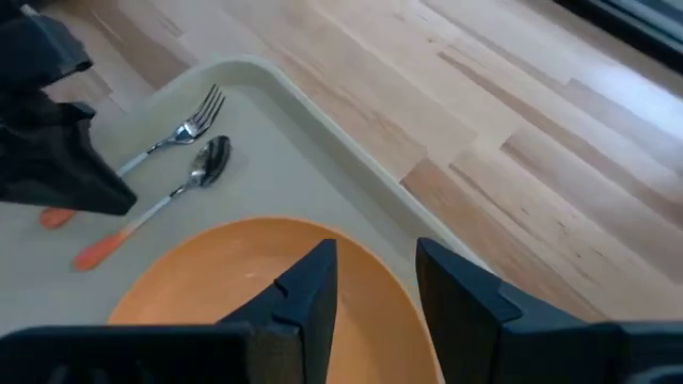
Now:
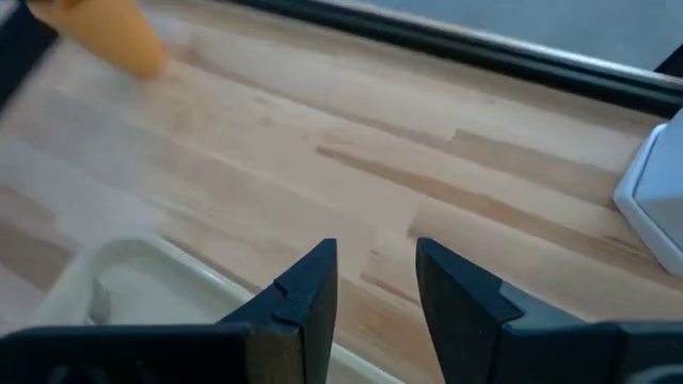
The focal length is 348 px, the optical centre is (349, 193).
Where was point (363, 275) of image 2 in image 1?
[451, 166]
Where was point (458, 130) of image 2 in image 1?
[573, 79]
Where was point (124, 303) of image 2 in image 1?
[226, 119]
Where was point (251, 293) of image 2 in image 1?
[349, 144]
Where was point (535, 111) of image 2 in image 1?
[650, 85]
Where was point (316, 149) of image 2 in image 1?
[437, 53]
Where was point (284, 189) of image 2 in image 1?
[399, 75]
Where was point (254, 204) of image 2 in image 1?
[368, 78]
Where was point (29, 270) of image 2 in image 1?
[145, 67]
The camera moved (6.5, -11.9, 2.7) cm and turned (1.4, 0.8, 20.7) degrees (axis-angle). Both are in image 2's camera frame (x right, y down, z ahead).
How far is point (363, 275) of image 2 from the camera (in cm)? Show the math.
In image 1: (451, 166)
Lens distortion: small
Corrected for the turn = (451, 166) rotated by (-1.4, -0.8, -20.7) degrees = (431, 141)
Shift in y = 141 - 275 = -134 px
Pixels from centre = 141 - 193 = -52 px
Depth = (focal length * move down - pixels from centre * move ahead) / shift = (348 * (-11.9) - (-52) * 2.7) / (-134) = (-4141.2 - (-140.4)) / (-134) = -4000.8 / (-134) = 29.9 cm
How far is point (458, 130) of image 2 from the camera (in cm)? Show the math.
In image 1: (573, 79)
Lens distortion: small
Corrected for the turn = (573, 79) rotated by (-1.4, -0.8, -20.7) degrees = (512, 20)
Shift in y = 20 - 130 = -110 px
Pixels from centre = 20 - 193 = -173 px
Depth = (focal length * move down - pixels from centre * move ahead) / shift = (348 * (-11.9) - (-173) * 2.7) / (-110) = (-4141.2 - (-467.1)) / (-110) = -3674.1 / (-110) = 33.4 cm
